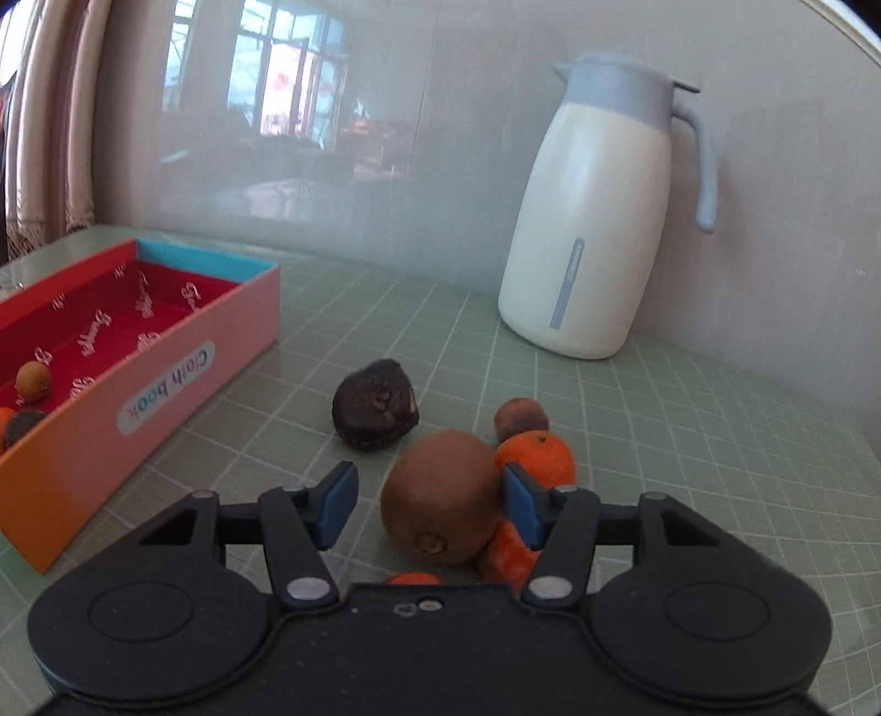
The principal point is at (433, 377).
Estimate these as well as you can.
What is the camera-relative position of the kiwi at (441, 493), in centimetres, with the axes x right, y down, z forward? (0.3, 4.2, 14.0)
